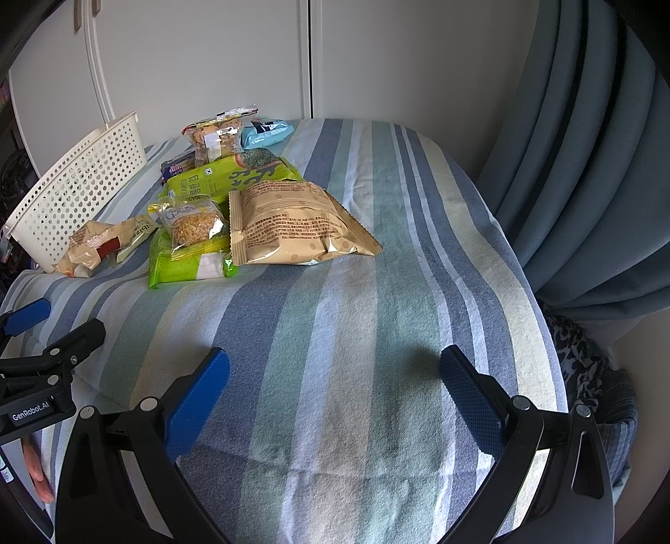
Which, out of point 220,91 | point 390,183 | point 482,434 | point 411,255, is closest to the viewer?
point 482,434

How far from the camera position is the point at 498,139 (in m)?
0.340

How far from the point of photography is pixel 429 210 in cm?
25.4

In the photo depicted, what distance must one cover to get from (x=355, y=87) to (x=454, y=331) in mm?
413

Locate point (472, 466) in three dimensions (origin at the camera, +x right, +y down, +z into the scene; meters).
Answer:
(0.068, 0.094, 0.087)

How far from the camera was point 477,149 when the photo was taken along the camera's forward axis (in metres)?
0.426

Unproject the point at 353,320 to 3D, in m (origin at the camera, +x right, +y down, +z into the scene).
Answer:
(0.011, 0.024, 0.140)

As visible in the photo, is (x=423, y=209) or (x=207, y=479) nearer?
(x=207, y=479)

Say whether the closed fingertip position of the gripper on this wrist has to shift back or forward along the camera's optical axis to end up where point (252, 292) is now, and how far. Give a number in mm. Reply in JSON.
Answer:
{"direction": "forward", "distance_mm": 24}

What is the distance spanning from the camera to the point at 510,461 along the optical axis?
0.041 m

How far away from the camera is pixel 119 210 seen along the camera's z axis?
26.5 centimetres

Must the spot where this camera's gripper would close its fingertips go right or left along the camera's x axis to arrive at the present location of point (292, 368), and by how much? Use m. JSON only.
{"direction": "left", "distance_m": 0.021}

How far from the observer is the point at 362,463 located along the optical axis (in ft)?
0.305

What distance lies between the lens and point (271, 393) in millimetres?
112

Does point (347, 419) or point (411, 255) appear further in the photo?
point (411, 255)

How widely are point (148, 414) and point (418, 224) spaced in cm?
25.0

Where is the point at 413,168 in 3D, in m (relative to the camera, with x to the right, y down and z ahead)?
(0.104, -0.140, 0.305)

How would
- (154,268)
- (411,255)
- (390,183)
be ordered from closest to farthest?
(154,268)
(411,255)
(390,183)

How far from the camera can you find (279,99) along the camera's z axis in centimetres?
36.8

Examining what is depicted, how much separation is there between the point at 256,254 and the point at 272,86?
365 mm

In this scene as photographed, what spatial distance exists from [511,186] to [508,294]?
306 millimetres

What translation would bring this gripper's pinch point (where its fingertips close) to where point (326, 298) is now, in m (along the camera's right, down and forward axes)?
(-0.005, -0.023, 0.021)

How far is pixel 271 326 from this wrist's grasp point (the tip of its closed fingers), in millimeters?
36

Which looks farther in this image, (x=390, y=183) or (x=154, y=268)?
(x=390, y=183)

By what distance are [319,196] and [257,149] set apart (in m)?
0.122

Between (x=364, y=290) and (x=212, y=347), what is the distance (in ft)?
0.304

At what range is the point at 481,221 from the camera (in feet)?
0.821
